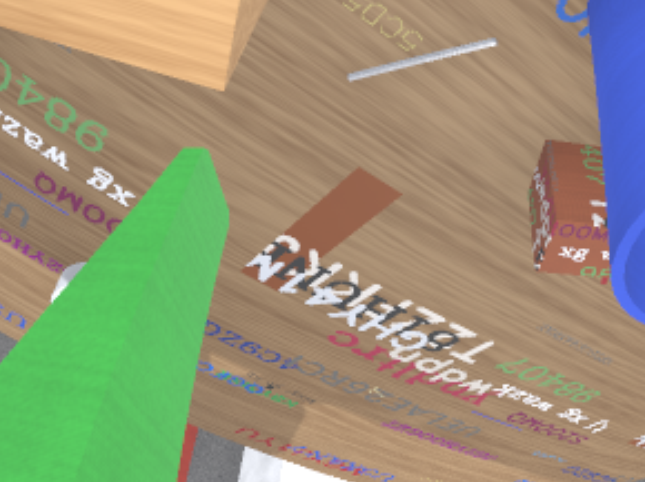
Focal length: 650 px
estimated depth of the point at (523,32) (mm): 208
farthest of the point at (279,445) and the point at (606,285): point at (279,445)
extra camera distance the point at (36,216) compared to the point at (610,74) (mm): 194
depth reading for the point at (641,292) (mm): 145
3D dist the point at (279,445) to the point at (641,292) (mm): 451
